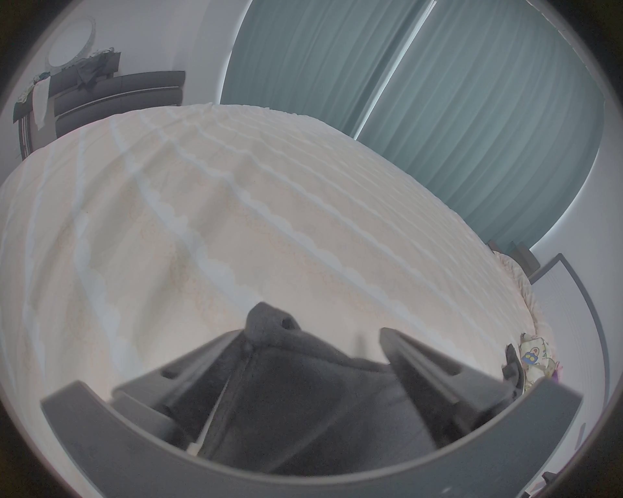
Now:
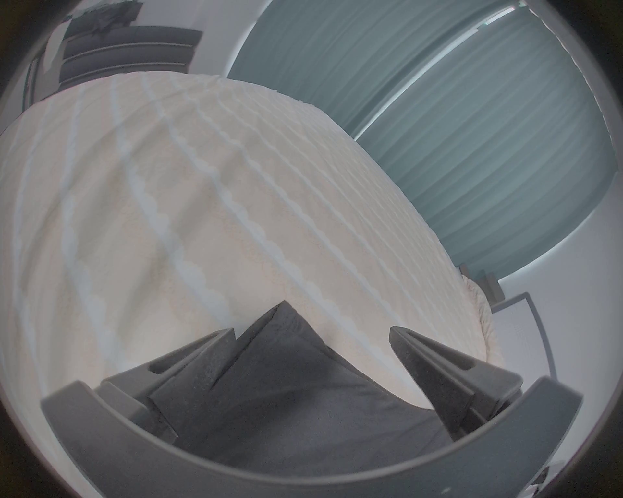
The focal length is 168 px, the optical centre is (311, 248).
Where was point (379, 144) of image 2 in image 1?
[380, 137]
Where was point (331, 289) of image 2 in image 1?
[373, 273]
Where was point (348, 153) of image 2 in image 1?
[353, 150]
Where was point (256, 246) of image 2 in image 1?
[284, 237]
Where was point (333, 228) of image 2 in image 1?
[358, 214]
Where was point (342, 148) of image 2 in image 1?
[345, 147]
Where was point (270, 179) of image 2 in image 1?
[284, 177]
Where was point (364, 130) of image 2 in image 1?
[362, 126]
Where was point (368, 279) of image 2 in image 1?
[406, 260]
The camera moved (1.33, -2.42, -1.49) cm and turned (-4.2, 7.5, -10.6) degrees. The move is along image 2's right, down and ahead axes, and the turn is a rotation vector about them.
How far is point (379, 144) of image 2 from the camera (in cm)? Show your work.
Same point in image 1: (380, 137)
Lens distortion: too large to triangulate
Estimated depth ≈ 106.2 cm
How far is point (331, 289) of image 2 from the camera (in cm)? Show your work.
Same point in image 1: (373, 273)
Lens distortion: small
With the camera's turn undone = (373, 273) rotated by (4.2, -7.5, 10.6) degrees = (344, 268)
Shift in y = 268 - 289 = -21 px
Pixels from centre = 268 - 248 = 20 px
Depth = (focal length · move down - pixels from centre · move ahead) / shift = (168 · (-2.42) - 20 · (-1.49)) / (-21) = (-406.56 - (-29.8)) / (-21) = -376.76 / (-21) = 17.9 cm
